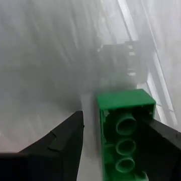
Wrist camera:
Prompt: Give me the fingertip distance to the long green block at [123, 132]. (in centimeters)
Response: The long green block at [123, 132] is 1.6 cm away.

